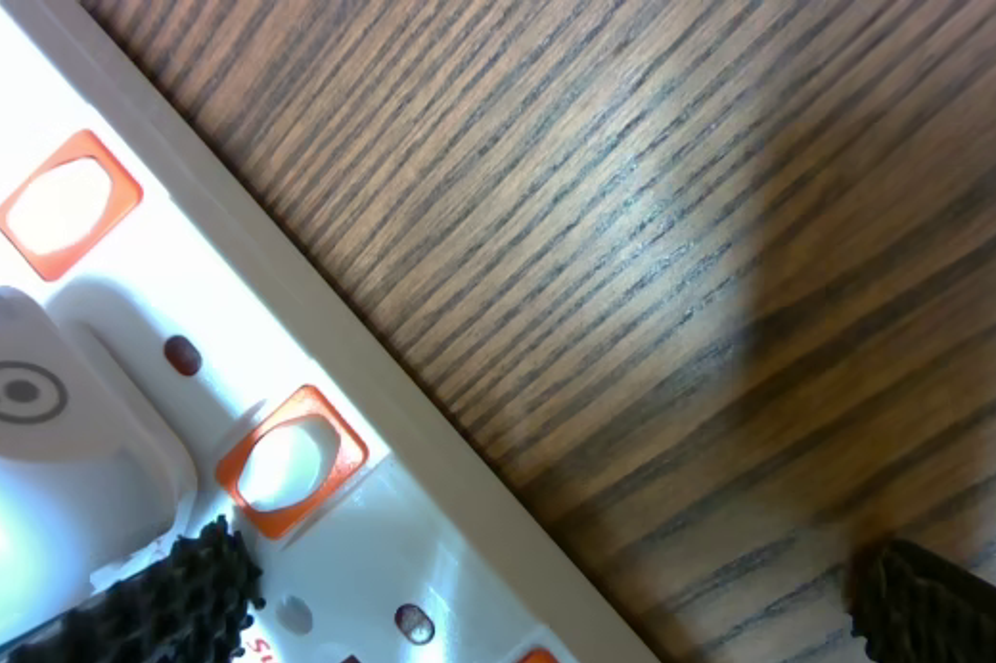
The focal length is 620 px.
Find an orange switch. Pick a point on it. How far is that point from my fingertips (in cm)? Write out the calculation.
Where the fingertips would meet: pixel (573, 570), depth ≈ 9.5 cm
Orange switch: pixel (79, 192), depth ≈ 9.7 cm
Forward = object depth − fingertip depth = 9.7 − 9.5 = 0.2 cm
Right of the fingertips ≈ -7.8 cm
Down from the fingertips ≈ -5.8 cm
Distance = √(forward² + right² + down²) = √(0.2² + (-7.8)² + (-5.8)²) = 9.7 cm
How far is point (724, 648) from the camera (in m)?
0.11
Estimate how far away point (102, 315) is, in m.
0.10
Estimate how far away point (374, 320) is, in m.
0.11
